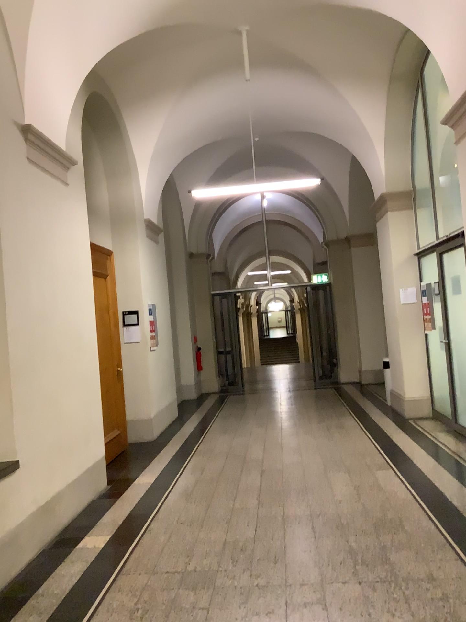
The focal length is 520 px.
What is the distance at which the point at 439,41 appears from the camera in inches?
163

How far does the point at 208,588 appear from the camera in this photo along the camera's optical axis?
2871 mm

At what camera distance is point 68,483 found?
4098 millimetres

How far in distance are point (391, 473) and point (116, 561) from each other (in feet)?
8.19

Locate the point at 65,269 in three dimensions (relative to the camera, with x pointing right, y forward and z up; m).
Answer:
(-1.40, 4.36, 0.29)

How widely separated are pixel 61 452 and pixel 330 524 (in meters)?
2.07

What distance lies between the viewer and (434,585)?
2721 millimetres

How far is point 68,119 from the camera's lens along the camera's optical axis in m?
4.50

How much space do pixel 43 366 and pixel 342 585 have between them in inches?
96.8

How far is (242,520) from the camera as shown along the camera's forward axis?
150 inches

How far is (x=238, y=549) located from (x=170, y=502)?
1.09 metres

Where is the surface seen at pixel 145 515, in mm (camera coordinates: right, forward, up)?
(-673, 4051, -1642)

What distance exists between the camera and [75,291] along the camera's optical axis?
453 cm

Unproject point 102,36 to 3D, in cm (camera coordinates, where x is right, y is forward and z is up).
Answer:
(-119, 475, 244)

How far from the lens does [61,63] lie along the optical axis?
169 inches

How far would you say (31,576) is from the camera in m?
3.19

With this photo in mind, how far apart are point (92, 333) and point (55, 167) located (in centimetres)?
152
